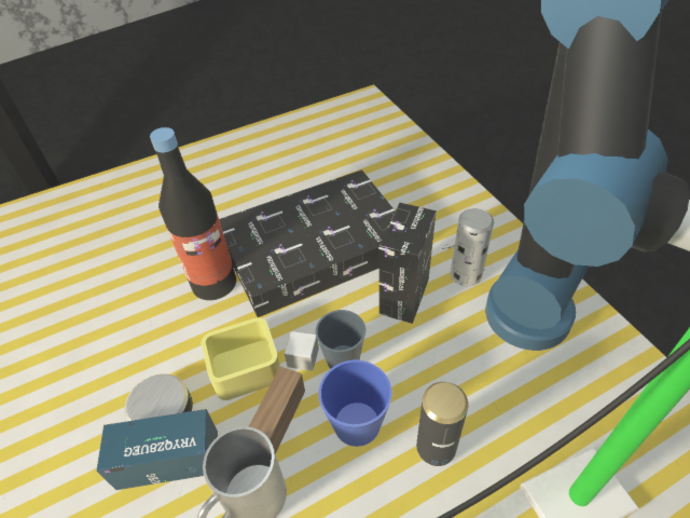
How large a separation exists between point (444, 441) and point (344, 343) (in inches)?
9.30

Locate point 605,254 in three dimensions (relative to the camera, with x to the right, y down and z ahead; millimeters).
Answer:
(241, -4, 502)

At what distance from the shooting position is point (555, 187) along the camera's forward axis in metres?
0.488

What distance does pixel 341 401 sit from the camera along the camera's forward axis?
759 mm

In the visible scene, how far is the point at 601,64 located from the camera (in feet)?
1.563

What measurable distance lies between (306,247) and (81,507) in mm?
473

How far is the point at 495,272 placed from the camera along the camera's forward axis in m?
0.924

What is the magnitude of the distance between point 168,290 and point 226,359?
18.2 cm

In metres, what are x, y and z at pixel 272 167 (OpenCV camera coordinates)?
(-0.149, -0.187, 1.134)

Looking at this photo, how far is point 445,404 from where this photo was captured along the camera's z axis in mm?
626

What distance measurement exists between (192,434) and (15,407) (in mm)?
303

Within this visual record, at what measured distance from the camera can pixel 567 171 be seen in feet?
1.591

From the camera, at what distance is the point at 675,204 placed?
49.3 centimetres

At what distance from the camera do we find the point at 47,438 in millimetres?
765

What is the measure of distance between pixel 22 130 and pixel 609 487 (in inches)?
79.39

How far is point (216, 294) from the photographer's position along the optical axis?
0.902 m

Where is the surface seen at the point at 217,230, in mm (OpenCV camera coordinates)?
(-191, -43, 827)
